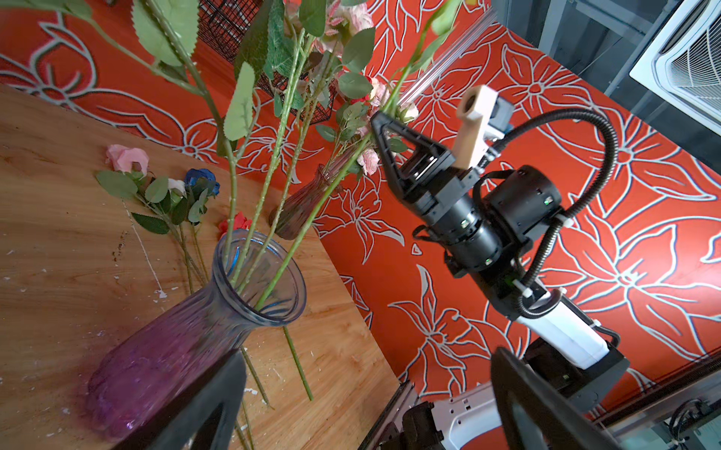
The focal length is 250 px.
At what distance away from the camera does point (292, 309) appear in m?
0.247

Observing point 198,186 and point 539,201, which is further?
point 198,186

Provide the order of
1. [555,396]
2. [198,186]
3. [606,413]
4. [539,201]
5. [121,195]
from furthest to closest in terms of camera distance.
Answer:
[606,413]
[198,186]
[121,195]
[539,201]
[555,396]

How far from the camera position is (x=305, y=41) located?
0.747 feet

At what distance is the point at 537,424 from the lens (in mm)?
65

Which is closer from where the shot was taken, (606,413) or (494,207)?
(494,207)

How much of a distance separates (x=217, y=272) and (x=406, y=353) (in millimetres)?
763

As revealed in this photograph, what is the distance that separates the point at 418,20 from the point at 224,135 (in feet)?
2.620

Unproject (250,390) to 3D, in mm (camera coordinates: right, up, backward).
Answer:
(-179, -252, -389)

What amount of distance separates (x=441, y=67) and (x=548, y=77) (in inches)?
13.28

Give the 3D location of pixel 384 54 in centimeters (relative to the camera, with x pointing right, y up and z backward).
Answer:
(5.4, 45.8, -76.5)

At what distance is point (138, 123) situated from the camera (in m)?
0.547

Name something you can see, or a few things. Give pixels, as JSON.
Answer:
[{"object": "purple glass vase", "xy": [187, 342]}]

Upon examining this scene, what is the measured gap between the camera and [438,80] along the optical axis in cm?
92.5

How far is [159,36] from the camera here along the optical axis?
0.130m

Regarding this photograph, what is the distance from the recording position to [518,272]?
0.293m

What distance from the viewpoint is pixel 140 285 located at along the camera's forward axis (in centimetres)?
36.0

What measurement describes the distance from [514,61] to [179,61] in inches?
38.81
